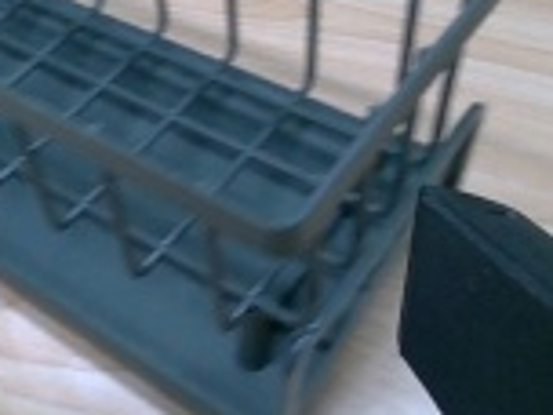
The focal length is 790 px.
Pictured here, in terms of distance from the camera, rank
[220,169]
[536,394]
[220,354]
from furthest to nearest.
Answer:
1. [220,169]
2. [220,354]
3. [536,394]

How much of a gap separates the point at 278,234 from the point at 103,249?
0.107 m

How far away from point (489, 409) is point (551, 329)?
1.5 centimetres

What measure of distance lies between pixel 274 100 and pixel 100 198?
65mm

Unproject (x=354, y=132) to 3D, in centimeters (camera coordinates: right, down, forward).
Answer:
(2.2, -2.2, 24.5)

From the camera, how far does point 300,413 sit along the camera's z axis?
0.718ft

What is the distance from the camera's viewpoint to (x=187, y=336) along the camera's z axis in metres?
0.216

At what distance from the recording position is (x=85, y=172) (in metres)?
0.245

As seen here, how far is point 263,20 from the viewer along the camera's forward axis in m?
0.328

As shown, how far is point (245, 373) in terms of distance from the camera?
0.209 metres

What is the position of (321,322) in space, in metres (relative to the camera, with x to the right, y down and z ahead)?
(0.009, 0.025, 0.176)

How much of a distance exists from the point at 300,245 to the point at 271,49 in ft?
0.620

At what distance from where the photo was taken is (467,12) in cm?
16.9

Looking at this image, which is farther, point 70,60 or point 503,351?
point 70,60

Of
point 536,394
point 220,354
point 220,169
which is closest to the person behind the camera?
point 536,394

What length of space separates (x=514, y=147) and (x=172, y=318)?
0.438 ft

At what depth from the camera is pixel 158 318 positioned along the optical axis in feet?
0.721

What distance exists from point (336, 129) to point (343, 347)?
0.066 m

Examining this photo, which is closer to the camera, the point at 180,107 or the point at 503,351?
the point at 503,351

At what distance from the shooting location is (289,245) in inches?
5.48

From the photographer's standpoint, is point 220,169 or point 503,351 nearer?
point 503,351

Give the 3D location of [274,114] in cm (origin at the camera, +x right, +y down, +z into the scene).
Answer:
(-0.2, -3.0, 25.9)

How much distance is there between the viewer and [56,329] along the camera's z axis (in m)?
0.237
